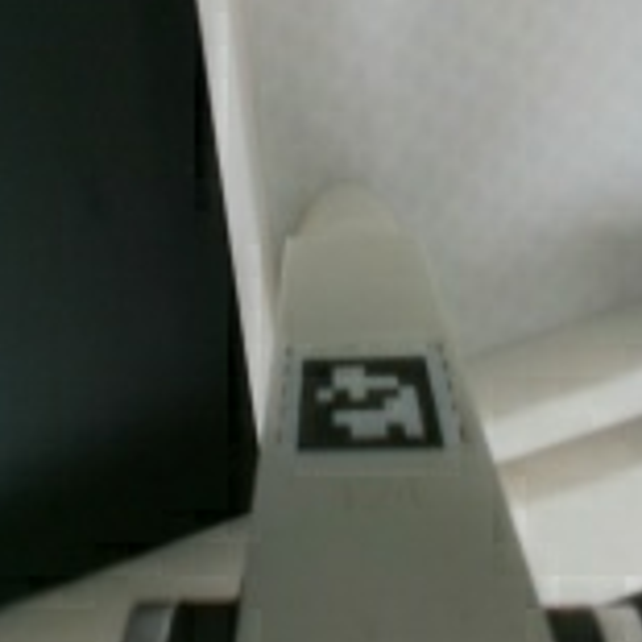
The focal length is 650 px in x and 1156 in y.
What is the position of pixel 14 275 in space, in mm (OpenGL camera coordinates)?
(-82, 7, -178)

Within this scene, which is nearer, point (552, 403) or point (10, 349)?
point (552, 403)

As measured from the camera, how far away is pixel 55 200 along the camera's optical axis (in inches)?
6.90

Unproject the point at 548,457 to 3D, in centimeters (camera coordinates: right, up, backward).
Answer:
(5.7, -1.9, -16.4)

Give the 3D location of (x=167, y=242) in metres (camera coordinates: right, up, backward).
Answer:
(-0.041, 0.012, -0.178)

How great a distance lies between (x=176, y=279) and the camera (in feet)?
0.588

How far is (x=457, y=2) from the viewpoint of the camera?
0.548ft

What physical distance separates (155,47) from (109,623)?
8.3cm

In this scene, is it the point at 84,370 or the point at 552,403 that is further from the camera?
the point at 84,370

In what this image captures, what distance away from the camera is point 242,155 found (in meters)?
0.147

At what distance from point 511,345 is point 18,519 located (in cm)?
14.2

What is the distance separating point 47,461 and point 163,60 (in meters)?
0.073

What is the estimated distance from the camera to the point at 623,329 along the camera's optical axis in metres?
0.170

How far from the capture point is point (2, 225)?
17.6 cm

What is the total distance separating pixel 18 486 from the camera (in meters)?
0.188

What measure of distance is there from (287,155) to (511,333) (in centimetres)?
6.8

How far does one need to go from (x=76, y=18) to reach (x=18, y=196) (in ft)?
0.103

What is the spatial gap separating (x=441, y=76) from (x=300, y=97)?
3.7 cm

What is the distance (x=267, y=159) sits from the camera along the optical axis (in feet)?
0.567

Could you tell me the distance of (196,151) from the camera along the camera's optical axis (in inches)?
6.85

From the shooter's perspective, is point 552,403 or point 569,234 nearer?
point 552,403
